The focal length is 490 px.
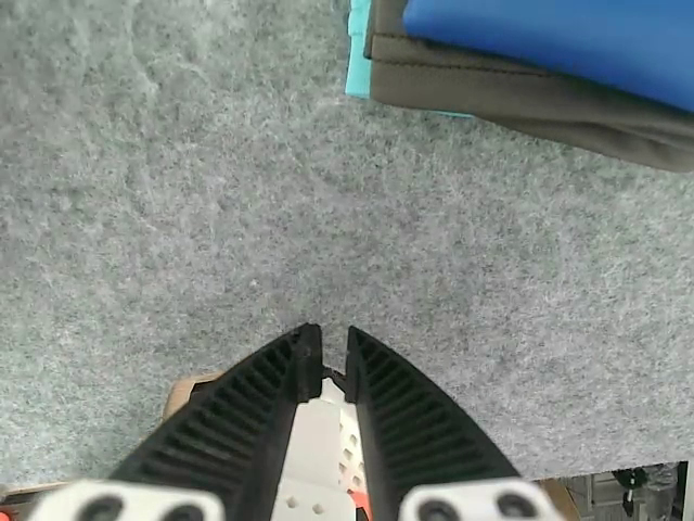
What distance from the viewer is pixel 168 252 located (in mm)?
207

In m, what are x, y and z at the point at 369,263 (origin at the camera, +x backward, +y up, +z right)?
(-0.209, -0.001, 0.005)

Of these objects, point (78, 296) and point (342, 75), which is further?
point (78, 296)

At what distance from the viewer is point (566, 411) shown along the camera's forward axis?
239 mm

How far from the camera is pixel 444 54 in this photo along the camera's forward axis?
0.133 meters

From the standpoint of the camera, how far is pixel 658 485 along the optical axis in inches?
45.73

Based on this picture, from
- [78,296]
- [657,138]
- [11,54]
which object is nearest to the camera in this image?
[657,138]

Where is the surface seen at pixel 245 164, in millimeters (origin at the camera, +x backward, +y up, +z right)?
(-193, 38, -44)

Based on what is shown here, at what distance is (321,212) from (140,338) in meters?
0.104

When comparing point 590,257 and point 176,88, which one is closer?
point 176,88

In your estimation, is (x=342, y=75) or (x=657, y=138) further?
(x=342, y=75)

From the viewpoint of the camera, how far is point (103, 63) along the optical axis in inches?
7.04

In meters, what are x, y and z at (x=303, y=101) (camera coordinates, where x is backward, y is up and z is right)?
(-0.183, 0.060, -0.020)

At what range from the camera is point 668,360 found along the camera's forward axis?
0.228m

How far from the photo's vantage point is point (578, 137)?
15.1cm

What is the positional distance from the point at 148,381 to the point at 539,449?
19.6 cm

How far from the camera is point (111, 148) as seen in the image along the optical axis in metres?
0.191

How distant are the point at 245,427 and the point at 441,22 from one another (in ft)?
0.320

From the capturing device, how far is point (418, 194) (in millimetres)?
197

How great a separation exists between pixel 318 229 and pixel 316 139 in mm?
37

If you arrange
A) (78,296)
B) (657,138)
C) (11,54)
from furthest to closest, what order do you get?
(78,296) → (11,54) → (657,138)

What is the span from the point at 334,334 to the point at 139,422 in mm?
110

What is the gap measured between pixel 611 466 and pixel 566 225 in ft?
0.450
